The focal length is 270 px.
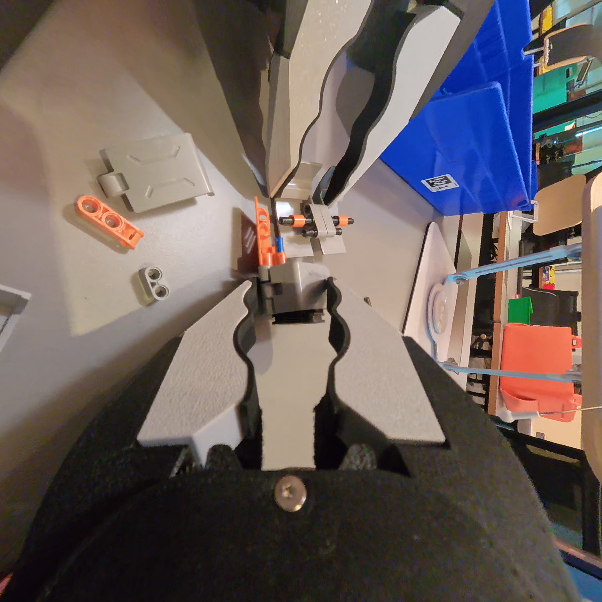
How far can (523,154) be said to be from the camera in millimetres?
383

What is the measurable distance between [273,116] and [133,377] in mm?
138

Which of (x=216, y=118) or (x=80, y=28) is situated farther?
(x=216, y=118)

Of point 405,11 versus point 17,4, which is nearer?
point 17,4

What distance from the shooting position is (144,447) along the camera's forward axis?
58 millimetres

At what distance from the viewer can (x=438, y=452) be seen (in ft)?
0.199

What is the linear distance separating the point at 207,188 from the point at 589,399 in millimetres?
345

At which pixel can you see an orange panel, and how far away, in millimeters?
(264, 235), 146 millimeters

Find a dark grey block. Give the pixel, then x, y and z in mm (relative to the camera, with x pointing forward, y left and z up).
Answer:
(295, 288), at (132, 3, 6)

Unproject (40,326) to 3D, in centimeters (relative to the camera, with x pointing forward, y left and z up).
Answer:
(9.3, 9.3, -0.9)

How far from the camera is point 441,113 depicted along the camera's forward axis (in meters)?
0.203

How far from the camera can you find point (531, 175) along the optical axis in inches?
14.89

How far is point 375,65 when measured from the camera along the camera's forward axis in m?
0.143

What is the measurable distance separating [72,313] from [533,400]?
182.1cm

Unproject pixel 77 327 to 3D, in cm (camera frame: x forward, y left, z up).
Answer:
(10.0, 8.6, -1.0)

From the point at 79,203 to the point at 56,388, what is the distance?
0.224 ft

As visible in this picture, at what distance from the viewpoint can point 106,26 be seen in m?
0.109

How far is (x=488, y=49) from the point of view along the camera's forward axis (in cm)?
36.5

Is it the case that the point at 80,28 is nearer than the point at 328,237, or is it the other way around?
the point at 80,28
